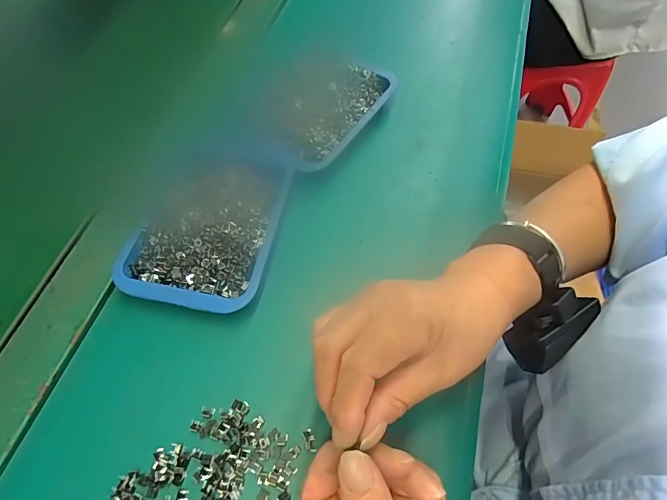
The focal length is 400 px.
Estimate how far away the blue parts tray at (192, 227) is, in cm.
34.3
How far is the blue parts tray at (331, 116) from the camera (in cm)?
39.8
